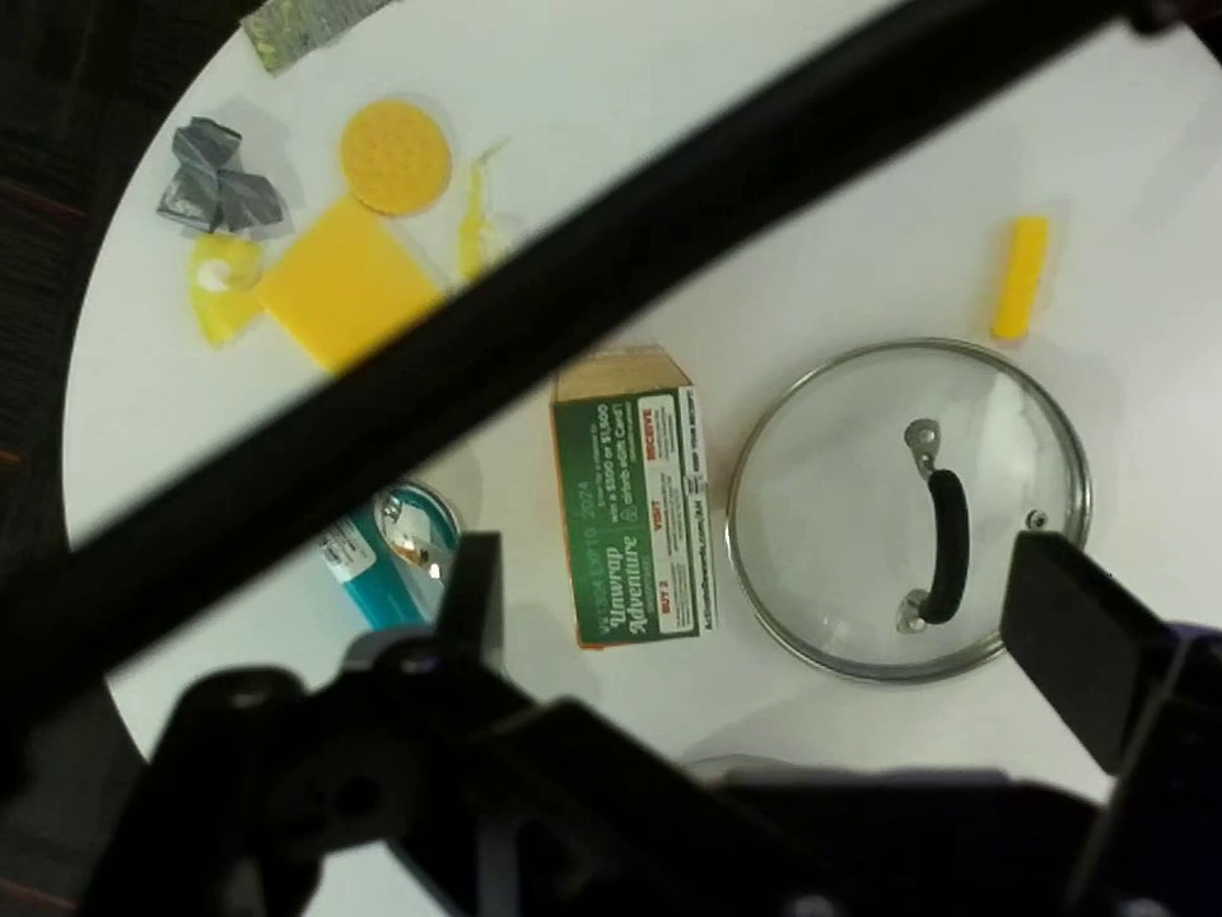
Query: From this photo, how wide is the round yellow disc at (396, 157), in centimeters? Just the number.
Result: 4.8
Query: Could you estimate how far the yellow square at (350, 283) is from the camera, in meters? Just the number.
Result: 0.419
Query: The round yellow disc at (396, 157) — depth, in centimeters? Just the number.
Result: 40.6
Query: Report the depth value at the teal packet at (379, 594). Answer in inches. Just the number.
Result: 16.9
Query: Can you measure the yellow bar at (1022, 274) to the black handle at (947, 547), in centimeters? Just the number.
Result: 13.0
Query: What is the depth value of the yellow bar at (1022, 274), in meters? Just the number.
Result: 0.412
